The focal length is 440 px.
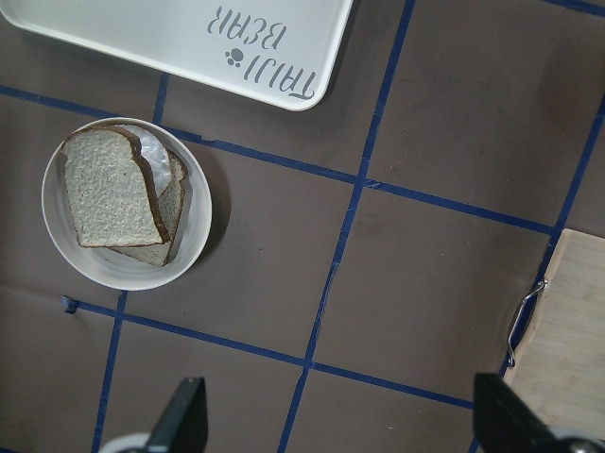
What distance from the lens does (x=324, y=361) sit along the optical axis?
0.554 metres

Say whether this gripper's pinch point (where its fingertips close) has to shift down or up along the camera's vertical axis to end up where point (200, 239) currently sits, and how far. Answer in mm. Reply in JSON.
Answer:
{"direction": "up", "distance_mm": 43}

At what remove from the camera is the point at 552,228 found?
20.00 inches

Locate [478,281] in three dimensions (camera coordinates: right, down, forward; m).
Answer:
(0.208, 0.066, 0.524)

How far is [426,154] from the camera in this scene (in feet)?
1.641

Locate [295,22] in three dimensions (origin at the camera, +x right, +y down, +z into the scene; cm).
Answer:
(-1.0, -22.3, 47.9)

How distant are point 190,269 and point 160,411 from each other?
20.1 centimetres

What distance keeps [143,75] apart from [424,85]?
31.8cm

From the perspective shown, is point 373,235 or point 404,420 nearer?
point 373,235

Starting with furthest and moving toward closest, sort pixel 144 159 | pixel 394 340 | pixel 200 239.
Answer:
pixel 394 340
pixel 200 239
pixel 144 159

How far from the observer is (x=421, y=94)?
48.9 cm

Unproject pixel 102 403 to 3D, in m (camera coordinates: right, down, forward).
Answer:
(-0.268, 0.235, 0.582)

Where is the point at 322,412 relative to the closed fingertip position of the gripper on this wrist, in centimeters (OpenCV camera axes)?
(1.2, 18.4, 40.8)

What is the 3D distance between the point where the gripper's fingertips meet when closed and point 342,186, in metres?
0.369

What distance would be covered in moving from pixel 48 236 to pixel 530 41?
1.985 ft

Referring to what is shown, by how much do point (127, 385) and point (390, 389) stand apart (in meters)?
0.342

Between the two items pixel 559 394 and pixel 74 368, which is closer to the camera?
pixel 559 394

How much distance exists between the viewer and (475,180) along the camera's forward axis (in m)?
0.503

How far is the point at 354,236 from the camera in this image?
20.57 inches

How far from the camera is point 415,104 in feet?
1.609

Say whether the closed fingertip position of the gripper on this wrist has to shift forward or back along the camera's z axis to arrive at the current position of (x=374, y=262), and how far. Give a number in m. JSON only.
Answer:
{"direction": "forward", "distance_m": 0.367}

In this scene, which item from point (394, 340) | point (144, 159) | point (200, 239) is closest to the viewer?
point (144, 159)

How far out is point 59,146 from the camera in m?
0.494

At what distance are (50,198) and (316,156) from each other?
0.315 meters

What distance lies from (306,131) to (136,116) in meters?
0.199

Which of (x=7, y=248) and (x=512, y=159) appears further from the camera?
(x=7, y=248)

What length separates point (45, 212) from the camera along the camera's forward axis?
1.679ft
